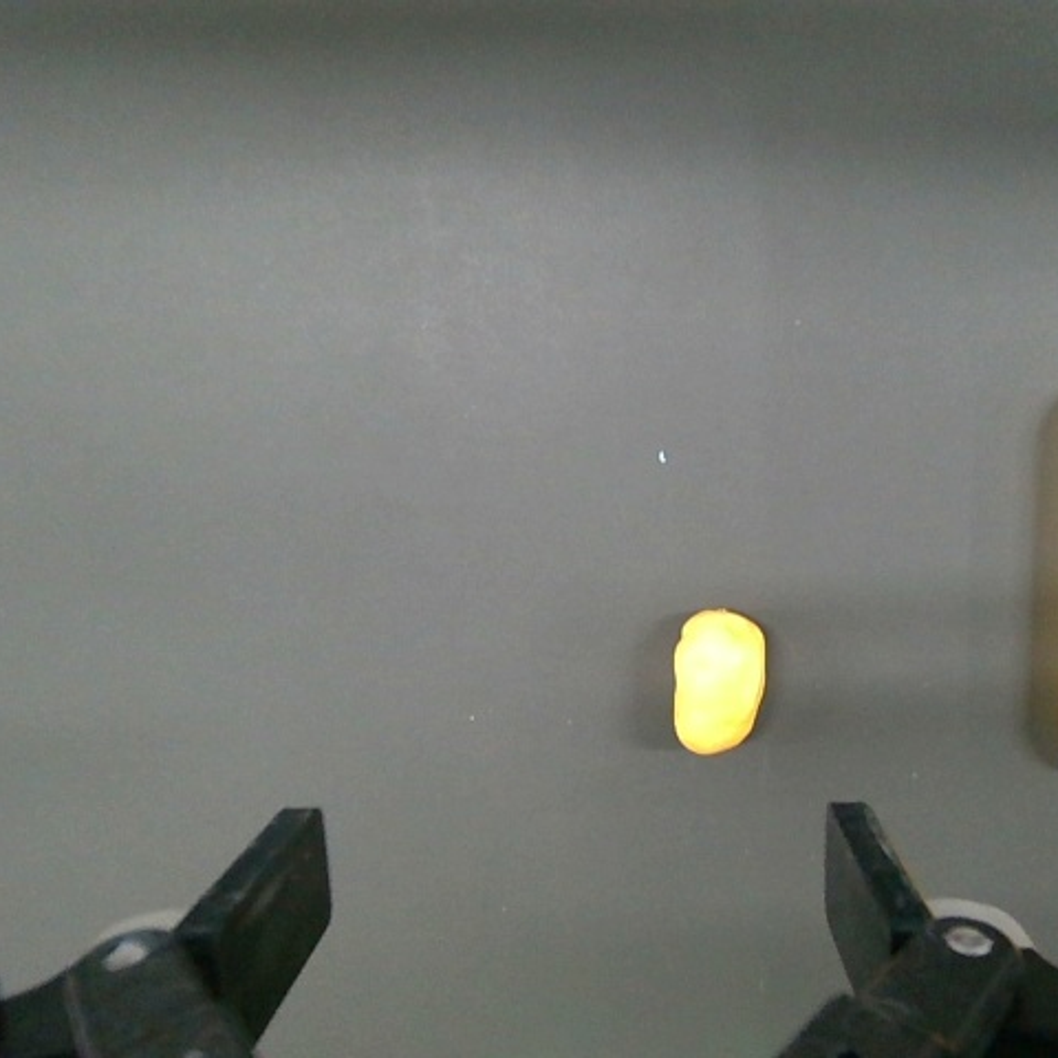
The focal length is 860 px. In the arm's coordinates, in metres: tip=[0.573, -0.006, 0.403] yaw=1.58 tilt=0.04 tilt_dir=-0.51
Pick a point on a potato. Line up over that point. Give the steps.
Potato: at (715, 682)
Spot straight below the gripper: (630, 556)
Offset right in the picture ≈ 0.052 m
Offset up in the picture ≈ -0.072 m
Picture right, in the arm's axes = (cos(yaw), sin(yaw)) = (cos(1.58), sin(1.58)) = (-0.009, 1.000)
Picture up, in the arm's axes = (-sin(yaw), cos(yaw)) = (-1.000, -0.009)
Move = offset right × picture right + offset up × picture up = 0.052 × (-0.009, 1.000) + (-0.072) × (-1.000, -0.009) = (0.072, 0.053) m
Target = tip + move = (0.573, -0.006) + (0.072, 0.053) = (0.645, 0.047) m
Length of the move = √(0.072² + 0.053²) = 0.089 m
Lined up before moving (within 0.02 m)? 0.089 ≥ 0.02, so no
